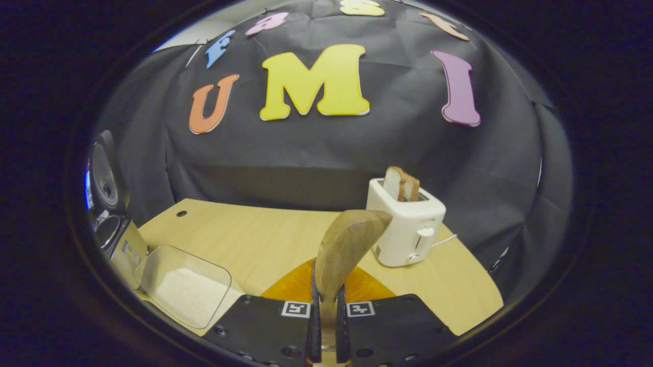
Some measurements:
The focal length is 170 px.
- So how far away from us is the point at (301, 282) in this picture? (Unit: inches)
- Maybe 3.9 inches.
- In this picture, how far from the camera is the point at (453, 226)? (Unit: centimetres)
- 48.8 centimetres from the camera.
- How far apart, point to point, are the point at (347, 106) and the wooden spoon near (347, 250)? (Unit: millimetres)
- It's about 467 millimetres.
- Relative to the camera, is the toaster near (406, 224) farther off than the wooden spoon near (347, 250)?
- yep
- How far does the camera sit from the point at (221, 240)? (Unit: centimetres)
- Maybe 39.2 centimetres.
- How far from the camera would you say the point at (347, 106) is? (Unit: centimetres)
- The camera is 41.1 centimetres from the point at (347, 106).
